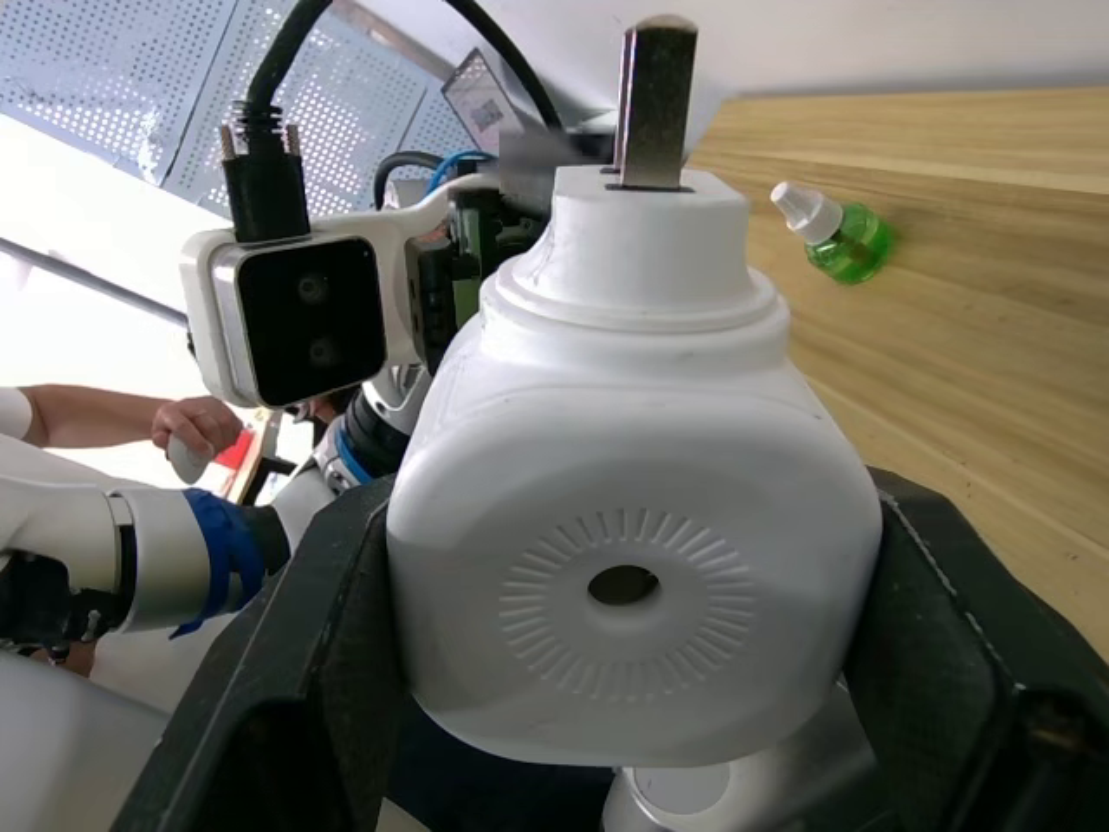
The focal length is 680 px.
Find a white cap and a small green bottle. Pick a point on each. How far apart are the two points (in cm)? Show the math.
White cap: pixel (815, 217), depth ≈ 40.0 cm
Small green bottle: pixel (849, 241), depth ≈ 40.5 cm
Gap across the image ≈ 2.6 cm
Depth gap = 40.5 − 40.0 = 0.5 cm
Straight-line distance = √(gap across the image² + depth gap²) = √(2.6² + 0.5²) = 2.6 cm
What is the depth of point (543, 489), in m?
0.071
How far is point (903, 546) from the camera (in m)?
0.073
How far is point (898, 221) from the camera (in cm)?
40.8
